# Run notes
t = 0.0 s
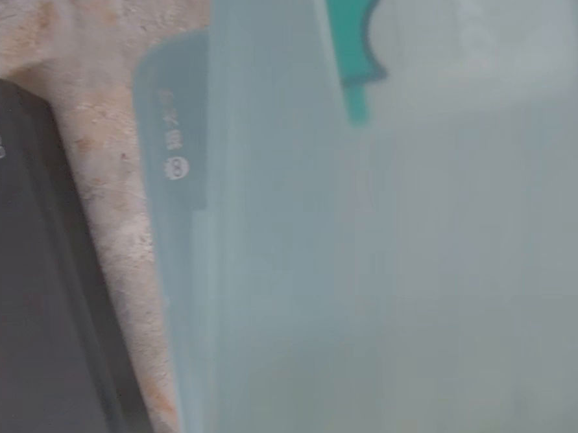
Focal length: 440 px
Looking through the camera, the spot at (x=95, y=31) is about 26 centimeters away.
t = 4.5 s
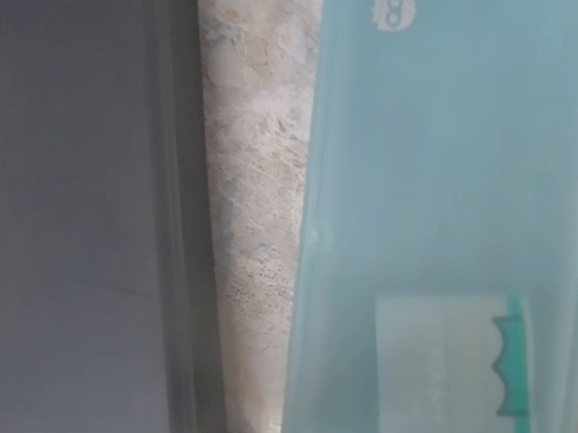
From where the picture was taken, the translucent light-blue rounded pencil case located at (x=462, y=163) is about 11 centimeters away.
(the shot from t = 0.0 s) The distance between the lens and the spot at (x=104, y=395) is 22 centimeters.
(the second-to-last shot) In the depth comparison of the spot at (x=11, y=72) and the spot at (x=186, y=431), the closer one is the spot at (x=186, y=431).
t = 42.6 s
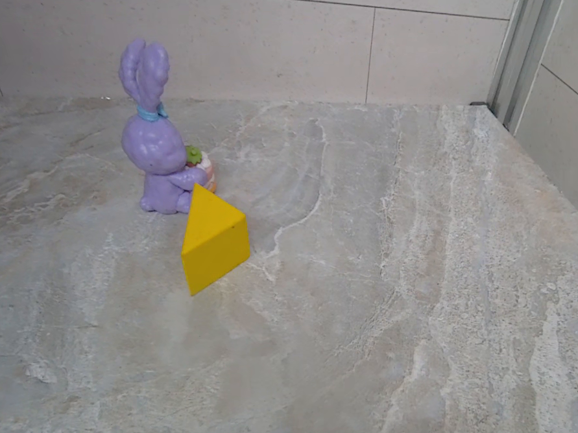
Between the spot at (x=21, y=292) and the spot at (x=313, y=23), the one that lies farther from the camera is the spot at (x=313, y=23).
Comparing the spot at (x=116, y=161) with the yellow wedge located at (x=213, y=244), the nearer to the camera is the yellow wedge located at (x=213, y=244).
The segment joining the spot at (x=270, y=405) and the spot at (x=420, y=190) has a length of 19 centimeters.
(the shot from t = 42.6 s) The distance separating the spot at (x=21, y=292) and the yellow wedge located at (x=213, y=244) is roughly 10 centimeters.
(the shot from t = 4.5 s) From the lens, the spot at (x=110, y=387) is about 13 centimeters away.
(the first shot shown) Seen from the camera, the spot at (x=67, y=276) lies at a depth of 23 centimeters.
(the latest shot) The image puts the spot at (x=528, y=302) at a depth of 24 centimeters.
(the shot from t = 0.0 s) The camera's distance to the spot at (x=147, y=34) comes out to 25 centimeters.
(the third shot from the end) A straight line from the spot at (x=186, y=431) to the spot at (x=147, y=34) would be 18 centimeters long.
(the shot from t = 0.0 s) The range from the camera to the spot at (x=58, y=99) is 27 centimeters.
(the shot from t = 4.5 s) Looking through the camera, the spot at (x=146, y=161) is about 13 centimeters away.
